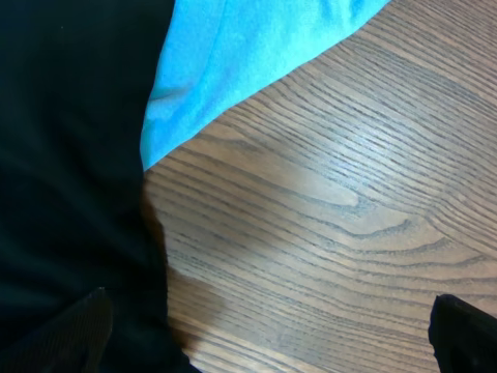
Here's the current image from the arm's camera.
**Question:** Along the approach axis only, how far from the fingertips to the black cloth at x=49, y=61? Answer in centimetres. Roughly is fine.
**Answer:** Approximately 12 cm

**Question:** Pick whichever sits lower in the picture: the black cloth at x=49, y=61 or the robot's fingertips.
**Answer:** The robot's fingertips

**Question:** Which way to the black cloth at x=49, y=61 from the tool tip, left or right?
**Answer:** Left

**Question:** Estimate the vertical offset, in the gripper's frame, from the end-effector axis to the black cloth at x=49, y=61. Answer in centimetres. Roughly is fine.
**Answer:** Up: 5 cm

